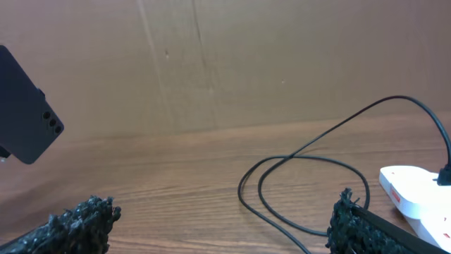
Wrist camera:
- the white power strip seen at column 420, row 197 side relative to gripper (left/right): right
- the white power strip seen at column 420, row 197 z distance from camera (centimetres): 25.4
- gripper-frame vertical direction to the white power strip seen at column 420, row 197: down
